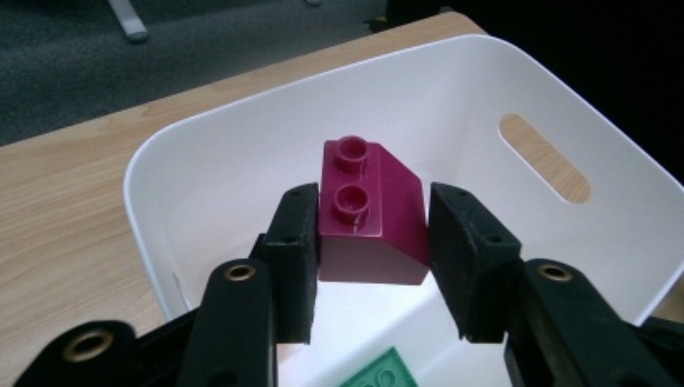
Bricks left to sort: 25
> Is pixel (514, 137) nearer to the point the photo was taken from than the white bin at (519, 85)? True or false?
False.
> does the magenta sloped brick at (369, 214) exceed 9 inches in distance from the camera
True or false?
False.
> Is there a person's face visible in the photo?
No, there is no face visible in the photo.
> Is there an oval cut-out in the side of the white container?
Yes, there is an oval cut-out in its side.
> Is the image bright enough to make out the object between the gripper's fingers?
Yes, the lighting is good enough to see that object clearly.
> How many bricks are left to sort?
There are 25 bricks left to sort.
